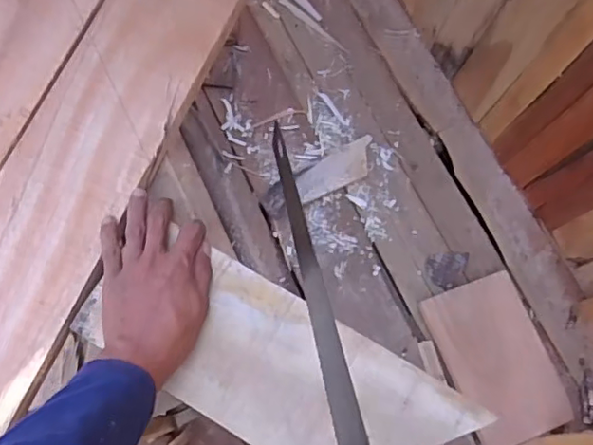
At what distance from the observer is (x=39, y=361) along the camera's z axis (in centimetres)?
47.0

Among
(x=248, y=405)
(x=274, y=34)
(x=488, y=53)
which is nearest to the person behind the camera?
(x=248, y=405)

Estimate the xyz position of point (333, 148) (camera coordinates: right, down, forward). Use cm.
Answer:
(8.6, -17.4, 137.7)

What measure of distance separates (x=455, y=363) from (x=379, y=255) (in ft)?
0.910

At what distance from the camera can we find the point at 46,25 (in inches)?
21.79

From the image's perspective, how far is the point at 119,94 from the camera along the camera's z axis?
1.765ft

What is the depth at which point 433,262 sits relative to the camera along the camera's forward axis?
4.333 feet

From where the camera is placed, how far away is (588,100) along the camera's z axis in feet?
3.560

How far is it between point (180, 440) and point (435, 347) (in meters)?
0.553

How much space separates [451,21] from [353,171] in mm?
408

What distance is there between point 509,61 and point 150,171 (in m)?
0.961

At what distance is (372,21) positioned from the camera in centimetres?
151.8

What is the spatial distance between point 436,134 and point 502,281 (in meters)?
0.382

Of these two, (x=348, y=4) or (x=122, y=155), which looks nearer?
(x=122, y=155)

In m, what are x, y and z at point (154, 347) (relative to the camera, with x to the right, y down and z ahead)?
(-0.104, 0.091, 0.421)

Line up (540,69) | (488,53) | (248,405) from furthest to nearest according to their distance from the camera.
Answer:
(488,53), (540,69), (248,405)

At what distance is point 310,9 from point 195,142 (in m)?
0.470

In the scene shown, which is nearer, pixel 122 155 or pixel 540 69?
pixel 122 155

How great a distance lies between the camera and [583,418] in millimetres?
1224

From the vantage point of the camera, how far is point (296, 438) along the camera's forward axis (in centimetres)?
46.3

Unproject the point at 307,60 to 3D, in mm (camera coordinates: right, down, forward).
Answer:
(27, -399, 1437)

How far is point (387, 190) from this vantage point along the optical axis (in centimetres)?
136.3
